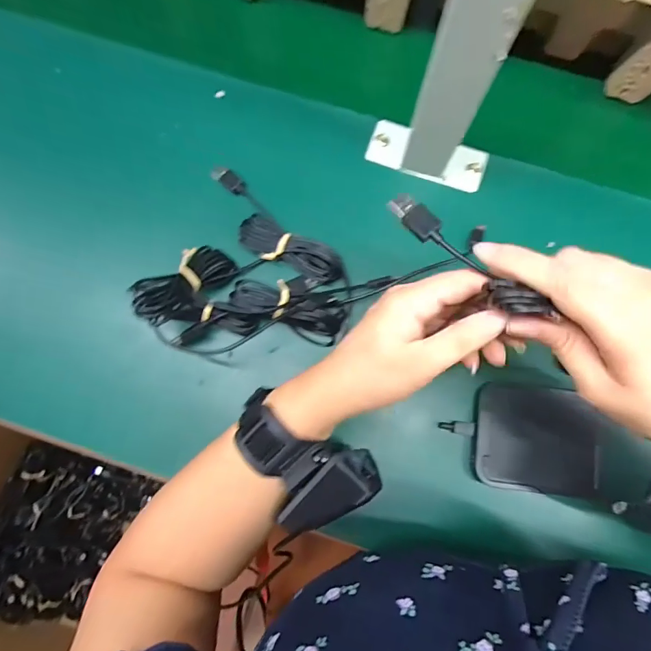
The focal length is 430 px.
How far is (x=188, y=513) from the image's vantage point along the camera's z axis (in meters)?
0.280

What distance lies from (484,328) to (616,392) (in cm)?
6.8

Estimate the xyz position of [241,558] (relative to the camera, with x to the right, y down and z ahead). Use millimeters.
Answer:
(-58, 160, 297)

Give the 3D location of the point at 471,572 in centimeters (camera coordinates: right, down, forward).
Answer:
(7.7, 13.1, 23.0)

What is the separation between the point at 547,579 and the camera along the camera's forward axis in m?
0.222

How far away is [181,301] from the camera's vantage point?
0.325 metres

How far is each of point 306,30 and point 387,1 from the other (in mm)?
92

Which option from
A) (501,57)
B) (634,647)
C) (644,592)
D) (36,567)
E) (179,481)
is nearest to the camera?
(634,647)

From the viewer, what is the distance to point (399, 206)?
9.52 inches

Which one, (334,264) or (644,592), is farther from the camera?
(334,264)

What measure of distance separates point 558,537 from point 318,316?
266mm

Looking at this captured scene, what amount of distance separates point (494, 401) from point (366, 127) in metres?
0.272

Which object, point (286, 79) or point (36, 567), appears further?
point (36, 567)

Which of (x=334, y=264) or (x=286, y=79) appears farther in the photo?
(x=286, y=79)

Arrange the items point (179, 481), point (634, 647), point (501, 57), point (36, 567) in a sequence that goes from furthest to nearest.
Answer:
point (36, 567)
point (179, 481)
point (501, 57)
point (634, 647)

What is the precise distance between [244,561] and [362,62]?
458 millimetres

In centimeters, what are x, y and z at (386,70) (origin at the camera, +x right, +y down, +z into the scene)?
(6.0, -25.4, 43.2)

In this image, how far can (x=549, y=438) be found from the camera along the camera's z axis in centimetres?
34.9

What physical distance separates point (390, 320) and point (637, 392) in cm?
12.1

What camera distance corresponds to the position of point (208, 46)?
477mm

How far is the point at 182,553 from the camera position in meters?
0.277

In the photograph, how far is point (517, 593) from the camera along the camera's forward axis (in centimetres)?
21.4

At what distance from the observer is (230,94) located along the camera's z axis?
0.394 metres
